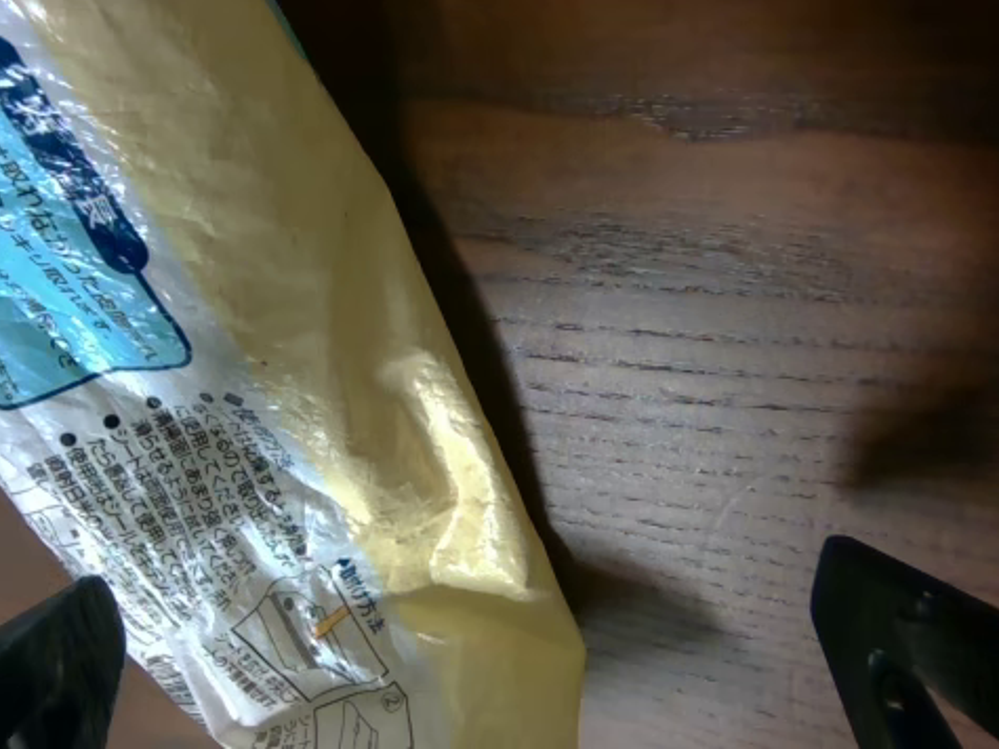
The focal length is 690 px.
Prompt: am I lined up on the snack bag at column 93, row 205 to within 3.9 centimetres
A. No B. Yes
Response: A

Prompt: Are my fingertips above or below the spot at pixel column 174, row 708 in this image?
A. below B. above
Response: B

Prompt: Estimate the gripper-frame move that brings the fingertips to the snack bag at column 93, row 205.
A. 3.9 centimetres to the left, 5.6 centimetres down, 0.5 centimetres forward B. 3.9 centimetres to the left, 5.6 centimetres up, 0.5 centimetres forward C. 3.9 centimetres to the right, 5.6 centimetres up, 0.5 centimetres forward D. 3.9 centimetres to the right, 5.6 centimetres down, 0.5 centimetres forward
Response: B

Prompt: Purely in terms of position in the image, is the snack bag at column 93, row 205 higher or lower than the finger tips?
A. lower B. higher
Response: B

